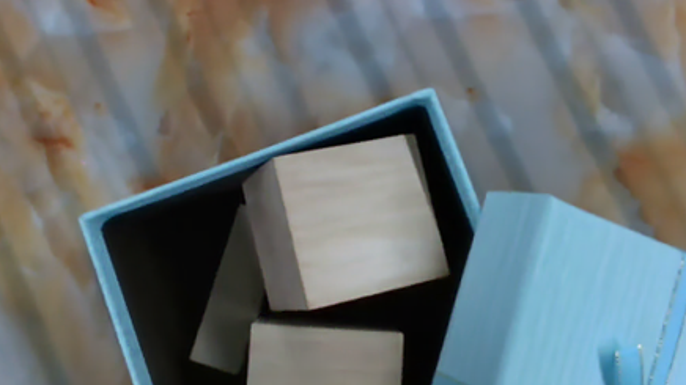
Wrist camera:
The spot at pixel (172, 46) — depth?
approx. 34.6 centimeters

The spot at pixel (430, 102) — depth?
approx. 27.7 centimeters

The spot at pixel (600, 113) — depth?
approx. 34.6 centimeters

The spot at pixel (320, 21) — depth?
approx. 34.8 centimeters

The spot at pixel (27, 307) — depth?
approx. 33.2 centimeters

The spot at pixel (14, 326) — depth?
approx. 33.1 centimeters

